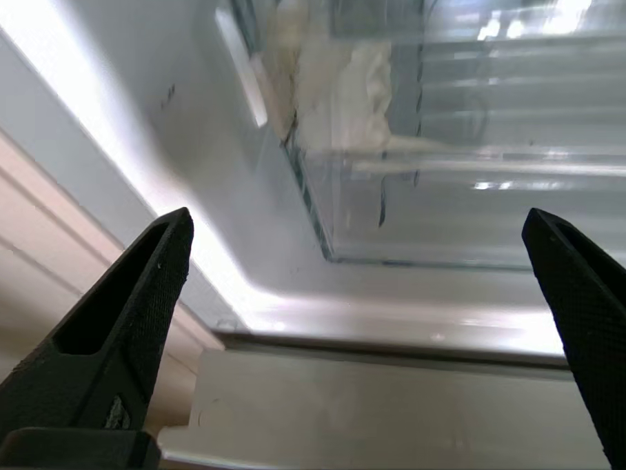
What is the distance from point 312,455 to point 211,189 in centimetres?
14.9

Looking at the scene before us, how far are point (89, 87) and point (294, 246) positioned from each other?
0.385 feet

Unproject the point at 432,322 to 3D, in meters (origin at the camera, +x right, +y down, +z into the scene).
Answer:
(0.060, 0.044, 0.225)

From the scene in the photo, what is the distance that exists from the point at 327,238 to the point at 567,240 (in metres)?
0.119

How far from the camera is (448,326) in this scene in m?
0.225

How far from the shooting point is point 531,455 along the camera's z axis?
21.4 cm

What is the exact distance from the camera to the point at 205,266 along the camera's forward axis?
0.207 meters

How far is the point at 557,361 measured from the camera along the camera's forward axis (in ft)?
0.768

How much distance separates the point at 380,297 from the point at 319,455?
0.291 ft

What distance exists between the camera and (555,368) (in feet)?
0.771

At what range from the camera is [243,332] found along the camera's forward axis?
26.8 cm

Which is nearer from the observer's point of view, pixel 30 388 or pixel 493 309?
pixel 30 388

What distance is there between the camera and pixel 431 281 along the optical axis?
214mm

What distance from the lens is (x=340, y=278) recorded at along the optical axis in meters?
0.222

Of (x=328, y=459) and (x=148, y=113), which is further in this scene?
(x=328, y=459)

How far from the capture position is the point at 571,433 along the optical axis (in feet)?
0.710

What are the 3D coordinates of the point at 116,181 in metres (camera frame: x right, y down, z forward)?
(-0.065, -0.018, 0.149)

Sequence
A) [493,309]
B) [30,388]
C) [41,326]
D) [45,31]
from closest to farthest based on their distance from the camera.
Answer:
1. [30,388]
2. [45,31]
3. [493,309]
4. [41,326]

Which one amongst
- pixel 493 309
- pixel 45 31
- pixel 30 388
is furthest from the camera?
pixel 493 309

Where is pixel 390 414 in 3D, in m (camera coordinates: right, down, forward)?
(0.040, 0.094, 0.235)

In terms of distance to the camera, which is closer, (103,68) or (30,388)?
(30,388)

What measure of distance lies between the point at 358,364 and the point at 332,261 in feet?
0.226

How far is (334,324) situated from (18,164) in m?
0.163
